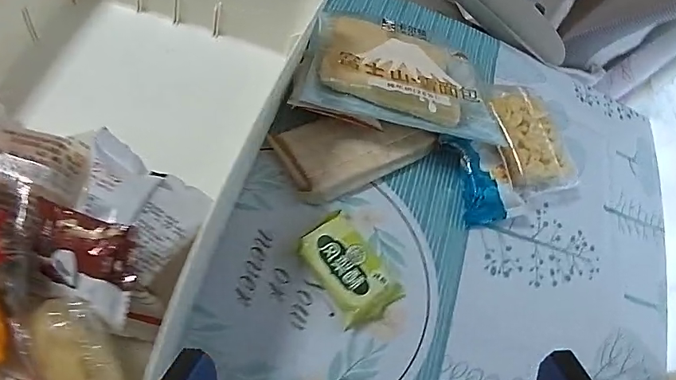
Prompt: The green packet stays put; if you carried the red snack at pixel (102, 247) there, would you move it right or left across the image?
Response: right

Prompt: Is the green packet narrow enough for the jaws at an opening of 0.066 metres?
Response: yes

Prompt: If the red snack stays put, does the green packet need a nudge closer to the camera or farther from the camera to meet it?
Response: closer

